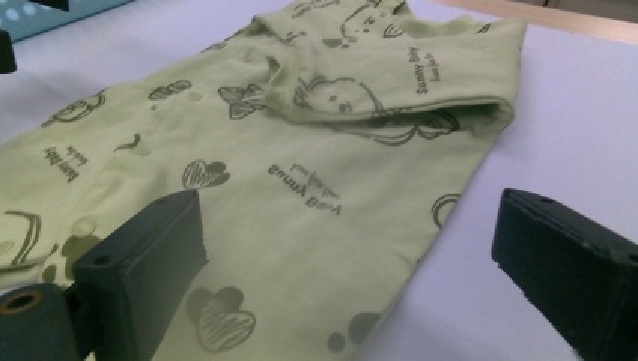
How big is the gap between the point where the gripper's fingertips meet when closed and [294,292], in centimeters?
5.1

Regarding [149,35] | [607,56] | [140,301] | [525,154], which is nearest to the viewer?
[140,301]

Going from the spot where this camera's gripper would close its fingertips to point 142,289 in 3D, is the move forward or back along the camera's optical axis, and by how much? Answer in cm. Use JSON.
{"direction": "back", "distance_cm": 4.9}

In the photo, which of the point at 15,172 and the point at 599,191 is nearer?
the point at 599,191

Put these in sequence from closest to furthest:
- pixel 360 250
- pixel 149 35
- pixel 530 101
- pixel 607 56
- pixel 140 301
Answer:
pixel 140 301
pixel 360 250
pixel 530 101
pixel 607 56
pixel 149 35

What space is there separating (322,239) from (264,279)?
1.25 inches

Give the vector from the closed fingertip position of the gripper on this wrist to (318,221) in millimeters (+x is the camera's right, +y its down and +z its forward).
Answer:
(-9, 14, 48)

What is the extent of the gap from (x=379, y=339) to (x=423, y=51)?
18.0 cm

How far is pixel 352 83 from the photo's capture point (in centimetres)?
21.1

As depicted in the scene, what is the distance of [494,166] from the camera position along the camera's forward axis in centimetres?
18.2

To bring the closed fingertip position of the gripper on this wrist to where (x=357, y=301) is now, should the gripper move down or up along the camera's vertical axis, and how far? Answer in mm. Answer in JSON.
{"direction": "down", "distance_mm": 42}

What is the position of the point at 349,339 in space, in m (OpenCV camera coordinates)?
(0.011, 0.058, 0.119)

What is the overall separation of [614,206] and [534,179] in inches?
1.42

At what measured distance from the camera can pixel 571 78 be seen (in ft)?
0.767

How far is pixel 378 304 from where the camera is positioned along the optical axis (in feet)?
0.417

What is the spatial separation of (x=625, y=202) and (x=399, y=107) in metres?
0.122

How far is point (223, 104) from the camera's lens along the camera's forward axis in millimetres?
228

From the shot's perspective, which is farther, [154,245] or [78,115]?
[78,115]

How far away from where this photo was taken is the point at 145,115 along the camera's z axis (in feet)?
0.727

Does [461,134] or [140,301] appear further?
[461,134]

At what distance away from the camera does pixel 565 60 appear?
25.0cm

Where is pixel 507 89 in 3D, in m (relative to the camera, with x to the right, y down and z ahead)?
(0.107, -0.051, 0.184)

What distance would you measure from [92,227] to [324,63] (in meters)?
0.170

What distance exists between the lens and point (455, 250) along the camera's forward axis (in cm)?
15.0

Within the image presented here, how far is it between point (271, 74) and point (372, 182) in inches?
4.70

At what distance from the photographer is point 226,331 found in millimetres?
130

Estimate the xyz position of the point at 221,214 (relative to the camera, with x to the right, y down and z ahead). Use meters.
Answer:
(-0.049, 0.018, 0.167)
